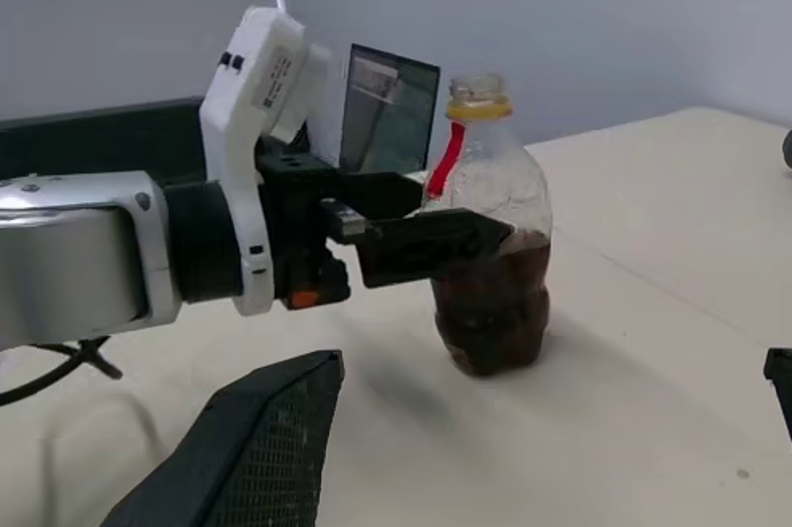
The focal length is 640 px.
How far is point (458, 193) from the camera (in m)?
0.287
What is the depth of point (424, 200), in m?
0.293
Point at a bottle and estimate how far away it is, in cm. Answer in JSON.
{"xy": [493, 301], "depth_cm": 30.9}
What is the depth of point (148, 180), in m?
0.227
